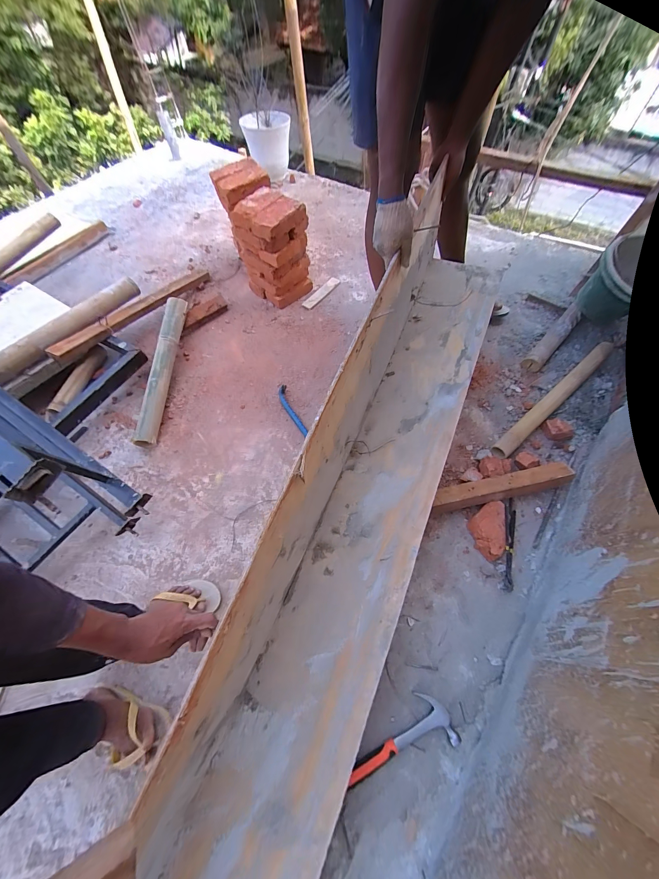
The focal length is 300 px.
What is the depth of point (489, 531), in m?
0.781
